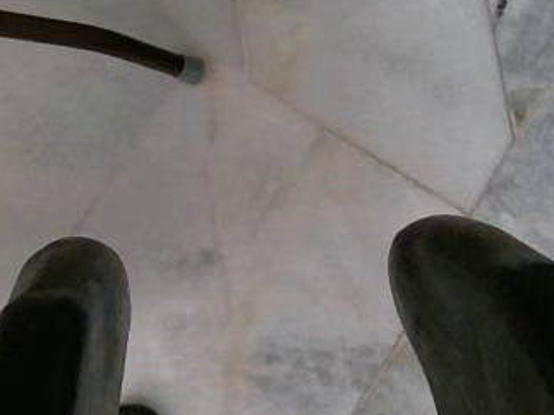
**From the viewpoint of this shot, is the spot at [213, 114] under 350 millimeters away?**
nope

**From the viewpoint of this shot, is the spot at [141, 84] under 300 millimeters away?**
nope

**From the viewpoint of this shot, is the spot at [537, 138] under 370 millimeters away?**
nope

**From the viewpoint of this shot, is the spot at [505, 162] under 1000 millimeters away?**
yep

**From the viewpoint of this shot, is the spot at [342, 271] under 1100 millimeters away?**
yep

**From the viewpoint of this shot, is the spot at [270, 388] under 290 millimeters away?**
nope

